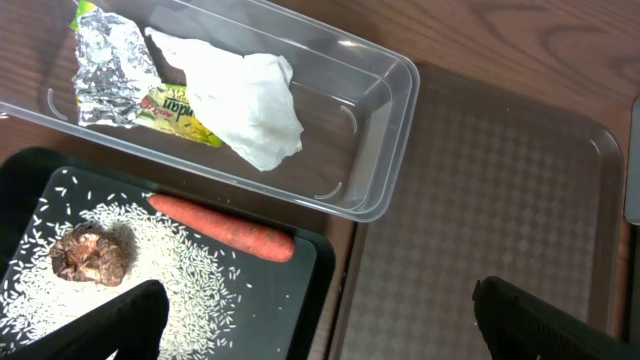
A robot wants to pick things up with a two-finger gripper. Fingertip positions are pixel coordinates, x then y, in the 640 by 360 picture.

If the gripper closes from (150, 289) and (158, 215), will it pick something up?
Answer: No

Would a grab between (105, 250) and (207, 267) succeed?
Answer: No

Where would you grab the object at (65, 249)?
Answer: [[88, 292], [107, 219]]

